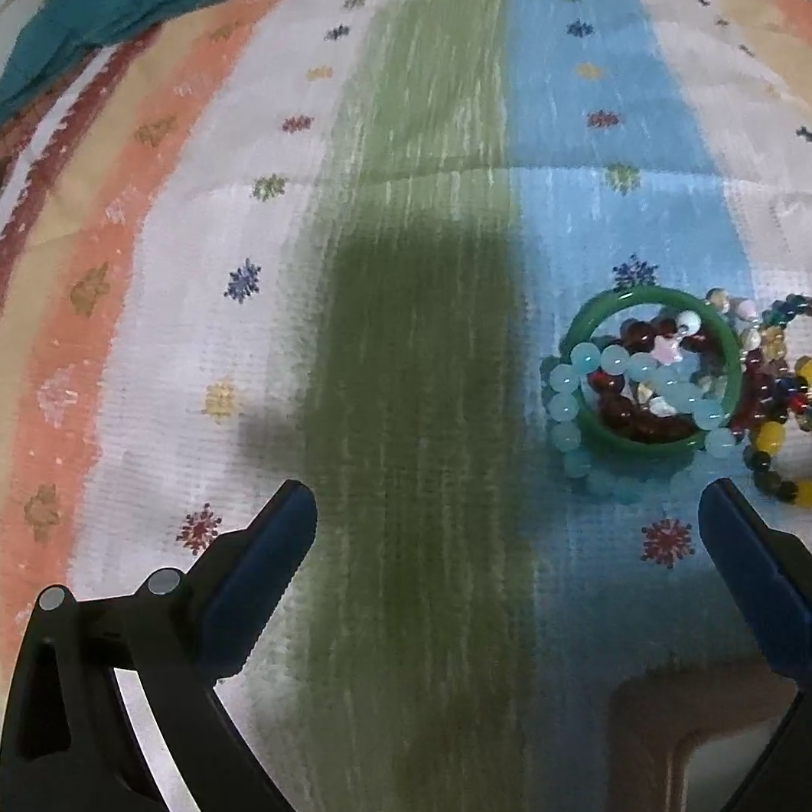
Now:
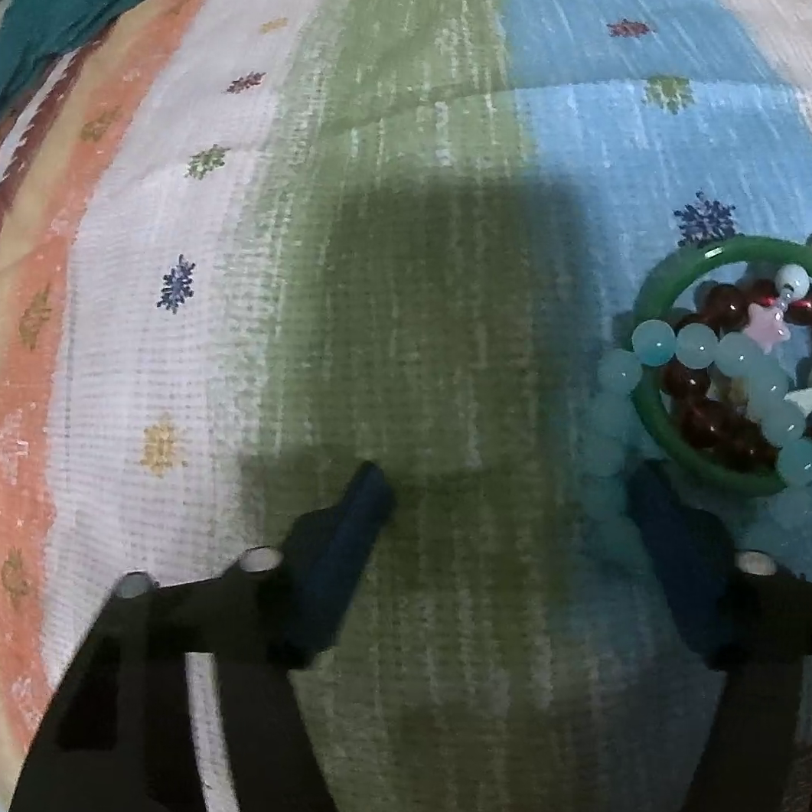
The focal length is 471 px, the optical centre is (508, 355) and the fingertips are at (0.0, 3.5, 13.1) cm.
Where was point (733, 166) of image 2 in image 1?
[661, 237]
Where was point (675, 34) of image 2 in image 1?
[638, 126]
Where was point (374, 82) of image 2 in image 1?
[404, 144]
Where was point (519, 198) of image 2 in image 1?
[505, 249]
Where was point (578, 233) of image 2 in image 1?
[544, 277]
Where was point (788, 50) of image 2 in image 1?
[728, 142]
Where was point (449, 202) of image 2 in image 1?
[456, 247]
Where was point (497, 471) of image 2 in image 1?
[476, 427]
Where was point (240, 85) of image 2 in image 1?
[293, 125]
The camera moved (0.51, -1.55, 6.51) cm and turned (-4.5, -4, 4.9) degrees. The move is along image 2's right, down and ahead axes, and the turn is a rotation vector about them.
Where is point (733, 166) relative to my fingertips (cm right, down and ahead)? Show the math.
Match in image 1: (661, 237)
Lens distortion: too large to triangulate
Depth: about 14.3 cm
Right of the camera: about 7.9 cm
Down from the camera: about -6.7 cm
Offset = (right, down, depth) - fingertips = (7.9, -6.7, 14.3) - (0.0, 3.5, 13.1) = (7.9, -10.2, 1.2) cm
Between the fingers? no
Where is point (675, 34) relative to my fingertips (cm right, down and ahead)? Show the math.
Match in image 1: (638, 126)
Lens distortion: too large to triangulate
Depth: about 16.9 cm
Right of the camera: about 7.6 cm
Down from the camera: about -14.7 cm
Offset = (right, down, depth) - fingertips = (7.6, -14.7, 16.9) - (0.0, 3.5, 13.1) = (7.6, -18.2, 3.8) cm
Between the fingers? no
